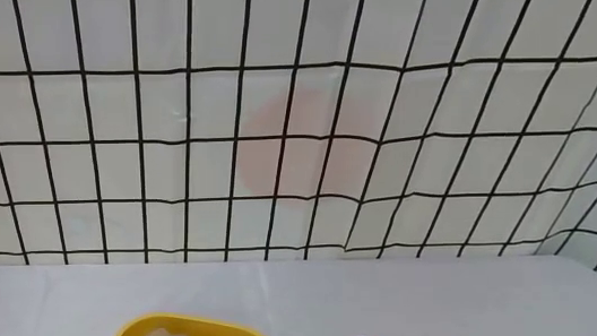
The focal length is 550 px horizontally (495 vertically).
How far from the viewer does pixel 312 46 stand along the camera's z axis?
1.877ft

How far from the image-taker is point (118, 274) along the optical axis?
65.4 cm

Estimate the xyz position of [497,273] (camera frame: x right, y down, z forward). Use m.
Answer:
(0.244, 0.150, 0.758)

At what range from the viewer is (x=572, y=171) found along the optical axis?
2.388 ft

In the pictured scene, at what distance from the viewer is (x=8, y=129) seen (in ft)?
1.76

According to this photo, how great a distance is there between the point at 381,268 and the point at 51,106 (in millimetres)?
455

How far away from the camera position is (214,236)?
26.82 inches

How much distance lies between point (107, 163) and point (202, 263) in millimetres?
197

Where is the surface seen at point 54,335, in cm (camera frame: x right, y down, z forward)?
(-27.0, 20.8, 55.9)

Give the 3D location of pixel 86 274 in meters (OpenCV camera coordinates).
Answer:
(-0.260, 0.144, 0.642)

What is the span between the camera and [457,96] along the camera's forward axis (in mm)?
628

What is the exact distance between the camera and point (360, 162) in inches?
25.50

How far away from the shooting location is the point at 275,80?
1.923 feet

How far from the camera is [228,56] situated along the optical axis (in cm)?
55.5
